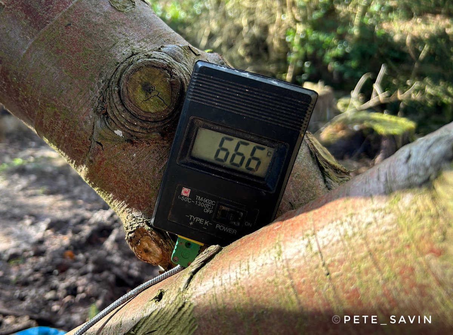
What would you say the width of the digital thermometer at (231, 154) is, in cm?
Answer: 7.2
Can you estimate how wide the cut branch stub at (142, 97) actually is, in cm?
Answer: 4.6
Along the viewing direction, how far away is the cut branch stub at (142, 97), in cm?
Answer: 37.9
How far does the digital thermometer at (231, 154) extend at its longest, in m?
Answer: 0.122
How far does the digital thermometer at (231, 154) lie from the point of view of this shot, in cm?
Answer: 37.2
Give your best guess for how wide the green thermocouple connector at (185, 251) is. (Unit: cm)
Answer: 1.5
